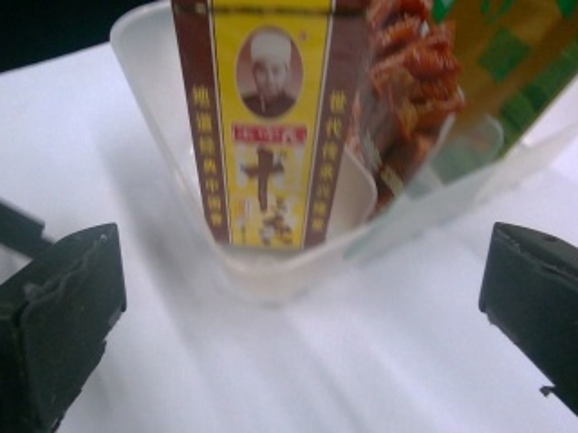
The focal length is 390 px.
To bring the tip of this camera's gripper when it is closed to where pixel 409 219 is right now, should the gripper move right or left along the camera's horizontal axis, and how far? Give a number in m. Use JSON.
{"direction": "right", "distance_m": 0.052}

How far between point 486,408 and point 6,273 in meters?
0.25

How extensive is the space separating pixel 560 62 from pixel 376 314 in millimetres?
132

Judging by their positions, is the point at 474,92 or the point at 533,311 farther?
the point at 474,92

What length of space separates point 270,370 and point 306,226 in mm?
68

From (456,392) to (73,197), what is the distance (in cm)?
23.5

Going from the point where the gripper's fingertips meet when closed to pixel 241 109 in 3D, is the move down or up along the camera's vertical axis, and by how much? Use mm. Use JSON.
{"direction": "up", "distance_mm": 45}

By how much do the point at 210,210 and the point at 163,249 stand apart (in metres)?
0.06

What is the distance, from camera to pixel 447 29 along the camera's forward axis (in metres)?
0.15

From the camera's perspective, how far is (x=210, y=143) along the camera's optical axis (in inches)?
5.91

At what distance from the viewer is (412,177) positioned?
0.17 m

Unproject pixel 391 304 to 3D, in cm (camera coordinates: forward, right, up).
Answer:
(19.8, 5.1, -4.4)

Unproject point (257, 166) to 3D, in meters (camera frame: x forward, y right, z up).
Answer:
(0.159, -0.013, 0.020)

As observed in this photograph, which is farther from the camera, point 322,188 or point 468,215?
point 468,215

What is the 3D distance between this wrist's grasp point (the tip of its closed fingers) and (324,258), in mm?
56

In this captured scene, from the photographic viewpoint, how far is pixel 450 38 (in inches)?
5.98

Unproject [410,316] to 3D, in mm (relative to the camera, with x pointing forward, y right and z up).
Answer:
(195, 59, -49)

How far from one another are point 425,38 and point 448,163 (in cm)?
8.0

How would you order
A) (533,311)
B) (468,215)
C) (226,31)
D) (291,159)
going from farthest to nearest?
1. (468,215)
2. (291,159)
3. (226,31)
4. (533,311)

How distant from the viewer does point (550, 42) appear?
0.16 metres

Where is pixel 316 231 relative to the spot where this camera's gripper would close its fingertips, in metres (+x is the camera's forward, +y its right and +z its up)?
(0.076, 0.010, -0.001)

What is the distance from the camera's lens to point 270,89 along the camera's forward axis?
133 mm

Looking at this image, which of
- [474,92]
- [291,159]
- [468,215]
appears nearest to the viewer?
[291,159]

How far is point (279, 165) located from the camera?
157 millimetres

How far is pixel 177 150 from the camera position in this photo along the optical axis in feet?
0.82

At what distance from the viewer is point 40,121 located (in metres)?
0.28

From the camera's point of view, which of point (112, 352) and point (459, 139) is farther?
point (459, 139)
